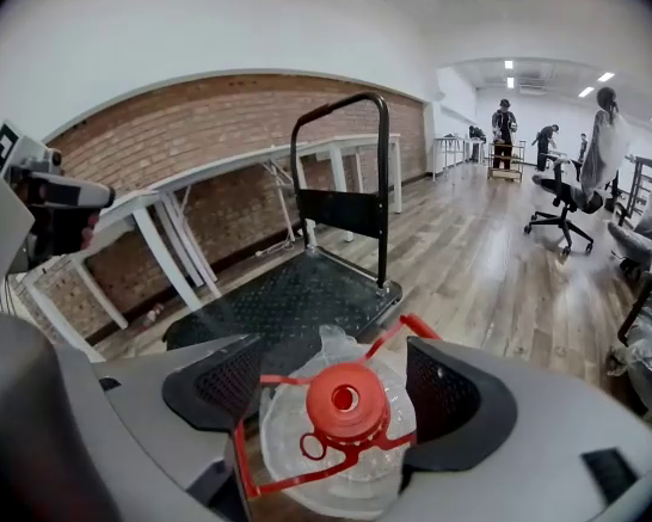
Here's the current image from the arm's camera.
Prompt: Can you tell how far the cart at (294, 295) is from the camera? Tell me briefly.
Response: Somewhere near 0.73 metres.

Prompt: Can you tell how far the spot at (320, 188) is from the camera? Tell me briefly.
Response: Somewhere near 1.71 metres.

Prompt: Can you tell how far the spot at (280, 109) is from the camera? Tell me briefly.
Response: Somewhere near 1.19 metres.

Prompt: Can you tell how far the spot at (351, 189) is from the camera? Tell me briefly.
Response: Somewhere near 1.99 metres.

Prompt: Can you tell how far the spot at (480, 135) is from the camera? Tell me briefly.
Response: Somewhere near 3.67 metres.

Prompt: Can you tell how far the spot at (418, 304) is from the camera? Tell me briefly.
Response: Somewhere near 0.78 metres.

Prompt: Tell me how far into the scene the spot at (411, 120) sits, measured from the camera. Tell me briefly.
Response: 2.26 metres, roughly.

